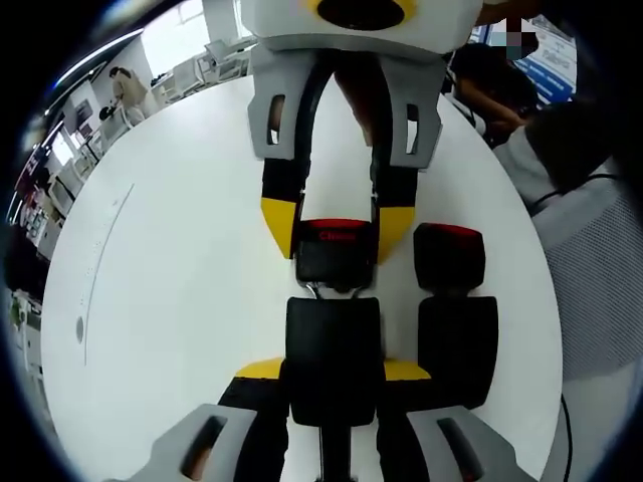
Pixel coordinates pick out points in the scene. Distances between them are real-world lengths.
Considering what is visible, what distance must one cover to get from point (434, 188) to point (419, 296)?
11.5 centimetres

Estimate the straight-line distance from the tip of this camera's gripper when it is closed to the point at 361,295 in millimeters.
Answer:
47

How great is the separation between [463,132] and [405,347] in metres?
0.325

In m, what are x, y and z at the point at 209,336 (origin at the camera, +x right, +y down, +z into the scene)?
(-0.092, 0.060, 0.134)

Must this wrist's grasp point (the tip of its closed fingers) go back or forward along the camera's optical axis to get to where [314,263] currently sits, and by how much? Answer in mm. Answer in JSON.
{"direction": "forward", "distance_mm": 20}

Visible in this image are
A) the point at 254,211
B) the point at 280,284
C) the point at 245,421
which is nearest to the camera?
the point at 245,421

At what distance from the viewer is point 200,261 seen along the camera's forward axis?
160 millimetres

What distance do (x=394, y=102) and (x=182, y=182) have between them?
0.249 meters

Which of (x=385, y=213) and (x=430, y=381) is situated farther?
(x=385, y=213)

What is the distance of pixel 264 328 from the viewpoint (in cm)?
13.8

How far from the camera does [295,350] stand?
10.2 centimetres

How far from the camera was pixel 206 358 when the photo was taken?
0.127 metres

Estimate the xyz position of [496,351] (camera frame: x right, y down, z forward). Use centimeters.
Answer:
(10.5, 6.0, 9.4)

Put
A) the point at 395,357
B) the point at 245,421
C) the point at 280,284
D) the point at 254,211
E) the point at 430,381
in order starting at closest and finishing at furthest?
the point at 245,421
the point at 430,381
the point at 395,357
the point at 280,284
the point at 254,211

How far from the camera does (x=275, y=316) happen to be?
0.141 meters

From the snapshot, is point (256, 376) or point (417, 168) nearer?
point (256, 376)

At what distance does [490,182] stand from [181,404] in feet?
1.287

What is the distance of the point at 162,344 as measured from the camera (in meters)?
0.129

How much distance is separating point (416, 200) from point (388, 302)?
10.1 cm

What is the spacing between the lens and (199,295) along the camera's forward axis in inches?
5.81

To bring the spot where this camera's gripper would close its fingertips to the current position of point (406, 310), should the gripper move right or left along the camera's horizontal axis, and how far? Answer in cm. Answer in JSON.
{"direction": "right", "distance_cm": 5.0}

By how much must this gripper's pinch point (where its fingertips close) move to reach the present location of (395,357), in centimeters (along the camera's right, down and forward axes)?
(4.0, 0.9, 1.2)

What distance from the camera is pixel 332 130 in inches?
9.10

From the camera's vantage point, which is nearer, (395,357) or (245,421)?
(245,421)

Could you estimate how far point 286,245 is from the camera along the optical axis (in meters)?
0.142

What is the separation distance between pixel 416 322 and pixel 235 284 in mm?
136

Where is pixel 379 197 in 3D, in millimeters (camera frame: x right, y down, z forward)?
(28, -35, 119)
